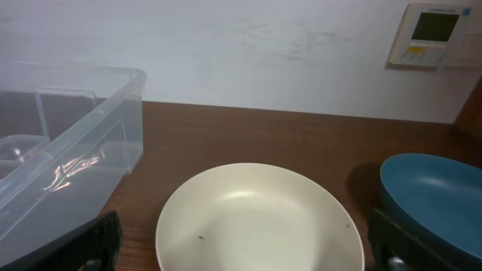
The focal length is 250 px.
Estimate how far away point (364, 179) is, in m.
0.405
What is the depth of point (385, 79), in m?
0.592
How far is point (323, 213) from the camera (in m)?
0.289
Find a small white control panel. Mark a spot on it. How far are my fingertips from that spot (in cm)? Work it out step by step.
Where the fingertips would meet: pixel (238, 224), depth ~ 9.5 cm
Small white control panel: pixel (431, 34), depth ~ 53.4 cm
Ahead = object depth - fingertip depth = 53.4 - 9.5 = 43.9 cm
Right of the fingertips ~ 42.7 cm
Down from the fingertips ~ -25.7 cm
Straight-line distance = sqrt(ahead**2 + right**2 + down**2) = sqrt(43.9**2 + 42.7**2 + (-25.7)**2) = 66.4 cm
